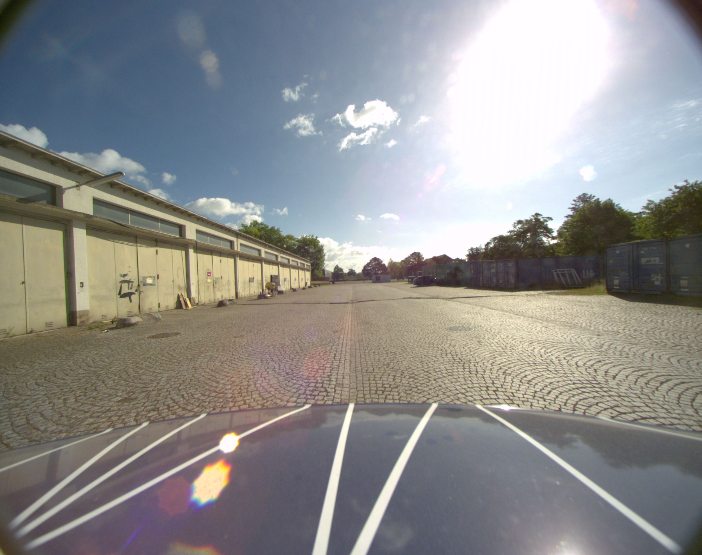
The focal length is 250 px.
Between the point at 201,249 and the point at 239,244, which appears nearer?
the point at 201,249

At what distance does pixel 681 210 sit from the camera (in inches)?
885

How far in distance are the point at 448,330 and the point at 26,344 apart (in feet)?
39.3

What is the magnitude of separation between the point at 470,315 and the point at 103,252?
14635 mm

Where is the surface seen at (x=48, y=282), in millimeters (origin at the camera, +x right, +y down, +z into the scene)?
(-9777, 80, 7935)

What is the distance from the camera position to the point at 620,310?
29.7 feet

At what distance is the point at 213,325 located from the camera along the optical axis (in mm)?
8972

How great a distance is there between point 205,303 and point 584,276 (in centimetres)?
2919

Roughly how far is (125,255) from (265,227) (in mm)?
55285

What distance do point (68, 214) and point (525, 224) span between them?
64.8 metres

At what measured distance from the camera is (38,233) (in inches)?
304

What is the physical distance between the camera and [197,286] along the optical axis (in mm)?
15428

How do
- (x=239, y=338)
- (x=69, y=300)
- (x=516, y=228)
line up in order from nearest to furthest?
(x=239, y=338)
(x=69, y=300)
(x=516, y=228)

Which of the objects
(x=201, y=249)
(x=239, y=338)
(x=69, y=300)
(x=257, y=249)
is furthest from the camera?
(x=257, y=249)

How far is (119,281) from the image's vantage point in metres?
10.3

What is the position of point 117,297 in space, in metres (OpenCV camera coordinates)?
(-9.73, 0.71, 10.22)

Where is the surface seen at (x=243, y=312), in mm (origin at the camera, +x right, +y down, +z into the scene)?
(-5503, 1638, 12496)

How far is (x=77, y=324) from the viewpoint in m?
8.58

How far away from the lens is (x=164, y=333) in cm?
779

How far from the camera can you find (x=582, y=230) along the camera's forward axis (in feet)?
130

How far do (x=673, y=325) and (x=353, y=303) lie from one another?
43.4 feet

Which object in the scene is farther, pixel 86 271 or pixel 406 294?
pixel 406 294

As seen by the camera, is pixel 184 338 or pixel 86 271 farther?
pixel 86 271
